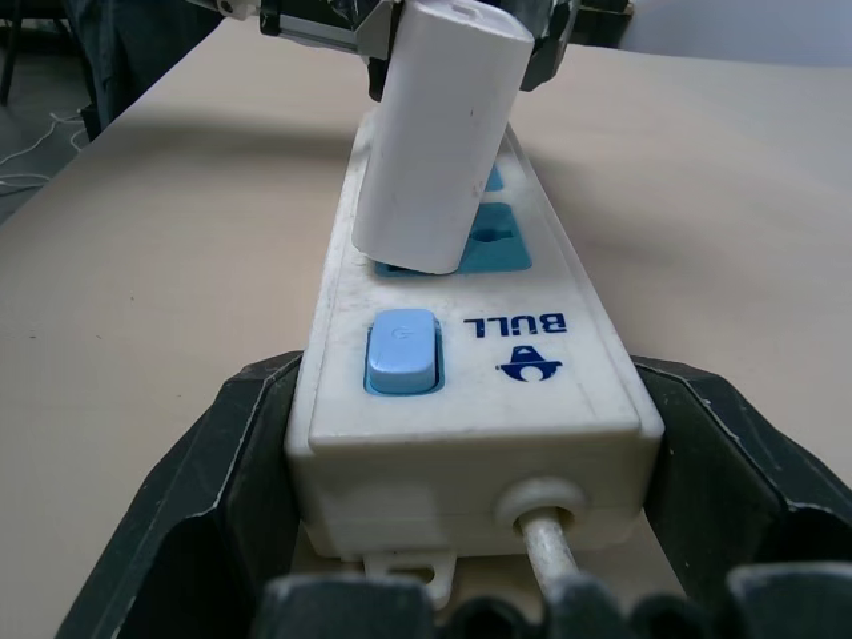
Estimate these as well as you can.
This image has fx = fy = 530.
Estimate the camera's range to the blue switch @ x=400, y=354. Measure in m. About 0.081 meters.
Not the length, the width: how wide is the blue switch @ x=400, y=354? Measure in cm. That'd be about 1.1 centimeters.
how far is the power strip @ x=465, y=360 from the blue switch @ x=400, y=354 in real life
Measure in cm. Approximately 1.1 centimeters.
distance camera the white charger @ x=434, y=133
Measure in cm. Somewhere near 8.9 centimeters.
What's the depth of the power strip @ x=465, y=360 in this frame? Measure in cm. I'd say 8.5 centimeters.
